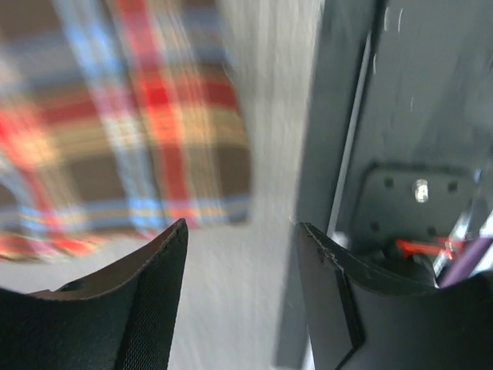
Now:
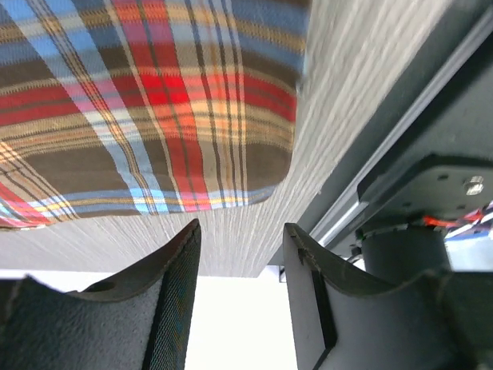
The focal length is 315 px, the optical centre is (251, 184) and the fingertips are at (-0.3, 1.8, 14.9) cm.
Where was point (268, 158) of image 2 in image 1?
[234, 161]
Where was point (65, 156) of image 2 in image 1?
[84, 162]
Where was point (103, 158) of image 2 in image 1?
[111, 163]
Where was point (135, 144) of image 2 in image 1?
[133, 147]
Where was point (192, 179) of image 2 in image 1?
[178, 185]
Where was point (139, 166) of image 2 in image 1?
[137, 172]
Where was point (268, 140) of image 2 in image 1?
[230, 141]
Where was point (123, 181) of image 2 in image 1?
[125, 188]
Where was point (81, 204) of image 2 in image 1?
[93, 218]
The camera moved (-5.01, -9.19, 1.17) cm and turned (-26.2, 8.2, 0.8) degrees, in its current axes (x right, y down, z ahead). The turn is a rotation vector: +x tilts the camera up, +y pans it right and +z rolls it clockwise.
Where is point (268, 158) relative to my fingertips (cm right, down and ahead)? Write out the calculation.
Match in image 1: (234, 161)
Lens distortion: small
With the camera's turn undone = (234, 161) rotated by (26.2, -8.2, -0.8) degrees = (179, -3)
Disparity in y = -3 - 158 = -161 px
Pixels from centre = -3 - 184 = -187 px
Depth = (focal length * move down - pixels from centre * move ahead) / disparity = (315 * (-9.19) - (-187) * 1.17) / (-161) = (-2894.85 - (-218.79)) / (-161) = -2676.06 / (-161) = 16.6 cm
Right of the camera = (x - centre x) * depth / focal length = (268 - 251) * 16.6 / 315 = 0.9 cm
Down from the camera = (y - centre y) * depth / focal length = (158 - 184) * 16.6 / 315 = -1.4 cm
Offset = (right, down, depth) - fingertips = (0.9, -1.4, 16.6) - (-0.3, 1.8, 14.9) = (1.2, -3.2, 1.7) cm
Between the fingers? no
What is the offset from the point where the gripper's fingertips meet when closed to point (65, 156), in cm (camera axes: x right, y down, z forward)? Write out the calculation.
Match in image 1: (84, 162)
Lens distortion: small
With the camera's turn undone = (84, 162) rotated by (26.2, -8.2, -0.8) degrees = (-15, -8)
Disparity in y = -8 - 156 = -164 px
Pixels from centre = -8 - 184 = -192 px
Depth = (focal length * move down - pixels from centre * move ahead) / disparity = (315 * (-9.19) - (-192) * 1.17) / (-164) = (-2894.85 - (-224.64)) / (-164) = -2670.21 / (-164) = 16.3 cm
Right of the camera = (x - centre x) * depth / focal length = (65 - 251) * 16.3 / 315 = -9.6 cm
Down from the camera = (y - centre y) * depth / focal length = (156 - 184) * 16.3 / 315 = -1.4 cm
Offset = (right, down, depth) - fingertips = (-9.6, -1.4, 16.3) - (-0.3, 1.8, 14.9) = (-9.3, -3.2, 1.4) cm
Between the fingers? no
